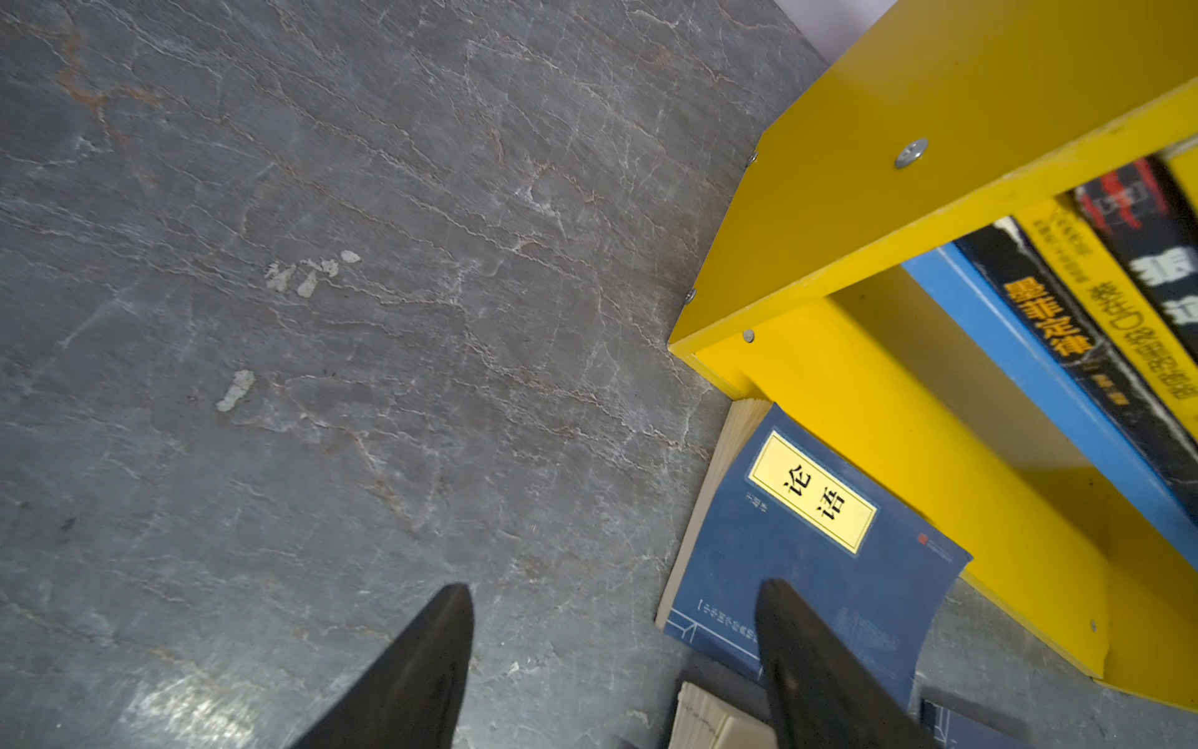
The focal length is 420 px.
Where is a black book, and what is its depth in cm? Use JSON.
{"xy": [996, 248], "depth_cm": 12.9}
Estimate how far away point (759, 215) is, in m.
0.245
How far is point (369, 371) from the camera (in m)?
0.190
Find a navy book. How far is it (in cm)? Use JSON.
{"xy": [792, 516], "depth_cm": 25.0}
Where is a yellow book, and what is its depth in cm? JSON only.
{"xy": [1067, 243], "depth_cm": 12.0}
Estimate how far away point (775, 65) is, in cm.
36.0
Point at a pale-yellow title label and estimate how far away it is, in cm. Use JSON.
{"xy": [788, 474], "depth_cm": 25.0}
